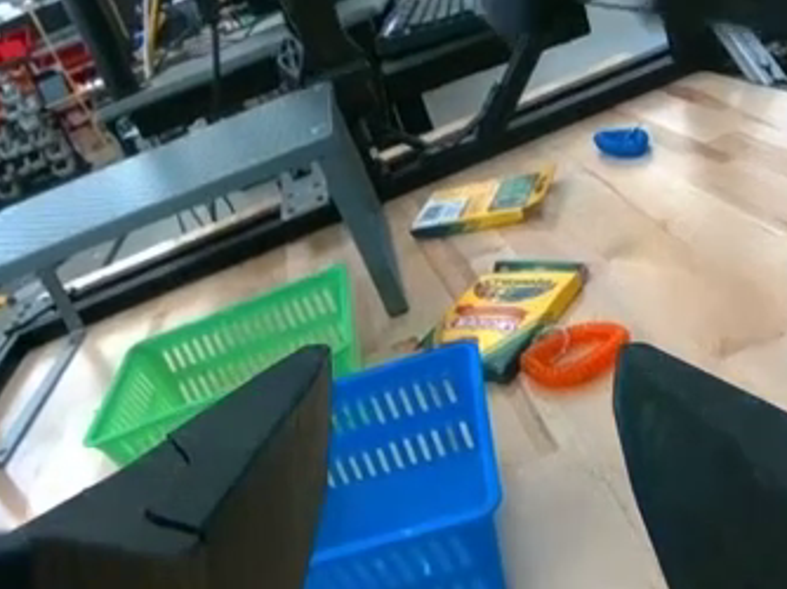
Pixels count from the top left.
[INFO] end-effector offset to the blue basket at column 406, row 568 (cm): left 1.2, down 14.4, forward 11.4
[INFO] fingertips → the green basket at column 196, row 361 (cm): 41.5
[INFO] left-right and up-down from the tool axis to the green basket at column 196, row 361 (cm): left 14.9, down 18.8
